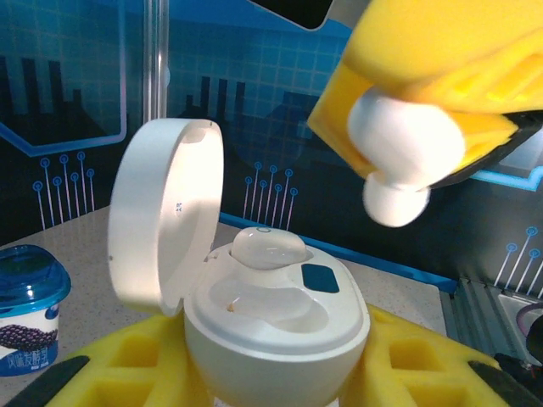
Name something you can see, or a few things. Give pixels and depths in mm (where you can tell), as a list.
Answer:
- open charging case [276,331]: 57 mm
- raised lid [165,229]

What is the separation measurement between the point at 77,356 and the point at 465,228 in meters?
0.692

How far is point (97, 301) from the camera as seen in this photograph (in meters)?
0.452

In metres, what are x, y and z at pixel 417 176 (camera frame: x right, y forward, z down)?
(0.024, 0.055, -0.004)

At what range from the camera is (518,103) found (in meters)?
0.066

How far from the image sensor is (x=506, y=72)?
0.055 metres

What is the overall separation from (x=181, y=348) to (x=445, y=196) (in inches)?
25.76

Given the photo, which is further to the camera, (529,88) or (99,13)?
(99,13)

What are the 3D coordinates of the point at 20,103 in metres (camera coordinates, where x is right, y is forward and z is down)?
(-0.401, 0.522, -0.160)

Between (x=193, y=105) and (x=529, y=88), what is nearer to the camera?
(x=529, y=88)

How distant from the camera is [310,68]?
2.102ft

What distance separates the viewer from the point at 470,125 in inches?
2.68

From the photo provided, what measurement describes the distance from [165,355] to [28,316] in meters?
0.333

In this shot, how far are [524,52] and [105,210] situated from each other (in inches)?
30.58

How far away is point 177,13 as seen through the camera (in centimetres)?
70.3

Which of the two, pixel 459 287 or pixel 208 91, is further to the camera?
pixel 208 91

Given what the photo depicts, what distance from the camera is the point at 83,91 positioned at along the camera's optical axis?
2.025 ft

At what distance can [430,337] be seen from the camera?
0.223ft
